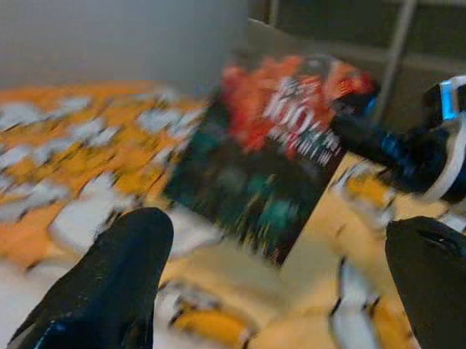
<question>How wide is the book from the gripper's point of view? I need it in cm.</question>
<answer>14.5</answer>
